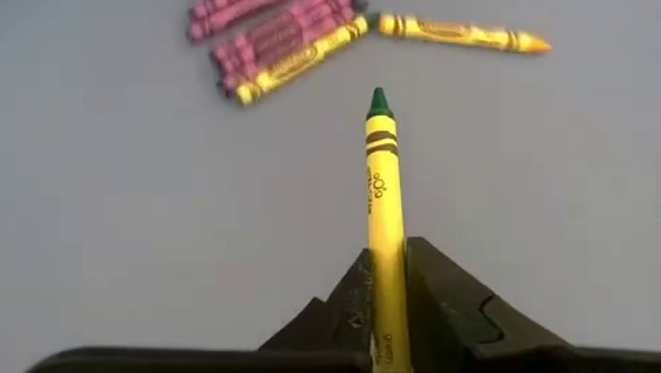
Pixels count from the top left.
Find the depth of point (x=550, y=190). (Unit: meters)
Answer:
0.21 m
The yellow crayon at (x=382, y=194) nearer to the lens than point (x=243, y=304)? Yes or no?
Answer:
yes
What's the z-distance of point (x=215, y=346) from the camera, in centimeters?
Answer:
17 cm
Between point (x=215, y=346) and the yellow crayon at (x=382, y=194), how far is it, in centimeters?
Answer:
11 cm
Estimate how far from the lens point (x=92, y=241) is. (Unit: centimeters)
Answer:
18 cm
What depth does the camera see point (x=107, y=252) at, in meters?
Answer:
0.18 m
